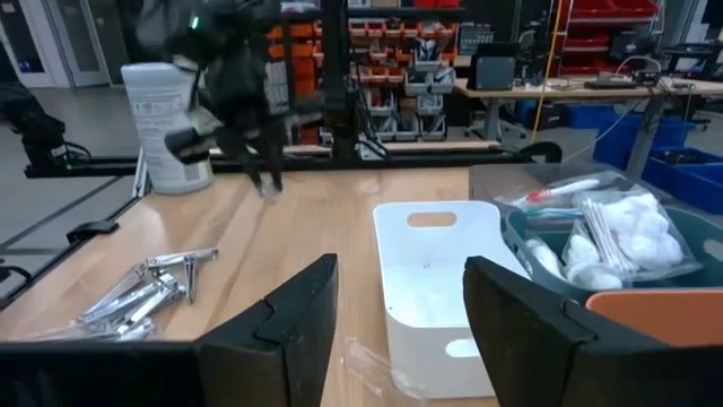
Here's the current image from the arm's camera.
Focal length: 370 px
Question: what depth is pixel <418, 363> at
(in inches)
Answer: 10.5 in

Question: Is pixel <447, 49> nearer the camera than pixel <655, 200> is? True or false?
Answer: false

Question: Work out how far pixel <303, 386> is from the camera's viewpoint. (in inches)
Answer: 2.8 in

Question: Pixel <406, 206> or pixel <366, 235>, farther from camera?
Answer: pixel <366, 235>

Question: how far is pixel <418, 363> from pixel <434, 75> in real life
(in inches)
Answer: 100.9 in

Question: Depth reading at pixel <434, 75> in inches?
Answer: 100.9 in

